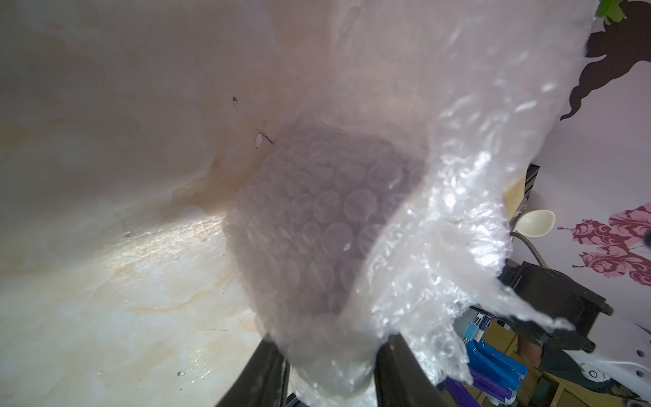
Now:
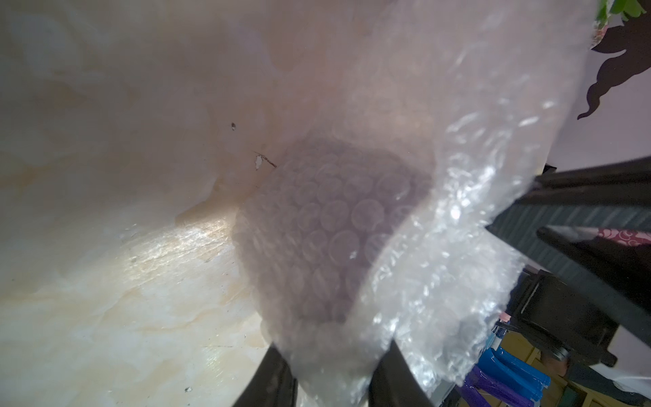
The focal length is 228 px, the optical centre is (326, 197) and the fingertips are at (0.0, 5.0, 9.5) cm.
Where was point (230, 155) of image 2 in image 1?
[230, 131]
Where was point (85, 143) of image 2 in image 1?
[80, 107]
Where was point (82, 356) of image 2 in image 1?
[71, 335]
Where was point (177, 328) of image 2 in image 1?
[171, 308]
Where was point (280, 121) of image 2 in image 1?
[282, 99]
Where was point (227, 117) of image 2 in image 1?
[228, 90]
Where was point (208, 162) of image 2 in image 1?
[207, 136]
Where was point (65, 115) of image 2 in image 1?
[59, 74]
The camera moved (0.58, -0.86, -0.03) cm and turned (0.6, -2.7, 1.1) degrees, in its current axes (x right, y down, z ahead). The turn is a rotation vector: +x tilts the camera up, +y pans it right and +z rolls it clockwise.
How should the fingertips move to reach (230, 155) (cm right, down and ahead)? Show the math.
Same point in image 1: (230, 131)
Lens distortion: small
Corrected for the turn = (230, 131) rotated by (-0.6, 2.7, -1.1) degrees = (241, 136)
Parallax in y = 136 - 155 = -19 px
Pixels from centre = 136 - 197 = -61 px
Depth = (focal length * move down - pixels from centre * move ahead) / parallax = (228 * (-0.86) - (-61) * (-0.03)) / (-19) = (-196.08 - 1.83) / (-19) = -197.91 / (-19) = 10.4 cm
Right of the camera = (x - centre x) * depth / focal length = (230 - 326) * 10.4 / 228 = -4.4 cm
Down from the camera = (y - centre y) * depth / focal length = (155 - 197) * 10.4 / 228 = -1.9 cm
Offset = (right, down, depth) - fingertips = (-4.4, -1.9, 10.4) - (0.0, 5.0, 9.5) = (-4.4, -6.9, 0.9) cm
Between the fingers? no
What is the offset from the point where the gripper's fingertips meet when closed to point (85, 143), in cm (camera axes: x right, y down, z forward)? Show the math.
Same point in image 1: (80, 107)
Lens distortion: small, but non-square pixels can throw off triangulation
Depth by eye: about 8.3 cm
Right of the camera: about -8.8 cm
Down from the camera: about -1.8 cm
Offset = (right, down, depth) - fingertips = (-8.8, -1.8, 8.3) - (0.0, 5.0, 9.5) = (-8.8, -6.8, -1.2) cm
Between the fingers? no
